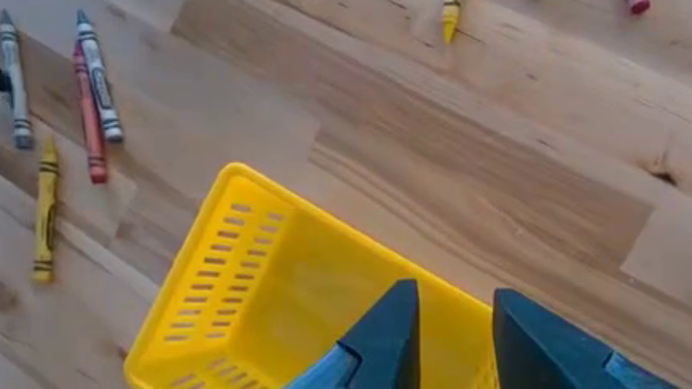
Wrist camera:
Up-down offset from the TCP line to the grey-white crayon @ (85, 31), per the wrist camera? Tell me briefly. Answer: Just 5cm up.
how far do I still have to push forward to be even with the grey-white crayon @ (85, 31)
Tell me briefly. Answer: Something like 25cm.
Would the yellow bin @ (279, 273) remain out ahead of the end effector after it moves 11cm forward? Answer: yes
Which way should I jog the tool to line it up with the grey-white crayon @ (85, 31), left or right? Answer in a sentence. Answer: I'd say left.
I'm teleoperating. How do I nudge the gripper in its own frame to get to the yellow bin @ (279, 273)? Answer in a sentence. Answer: Go 9cm left, 7cm down and 15cm forward.
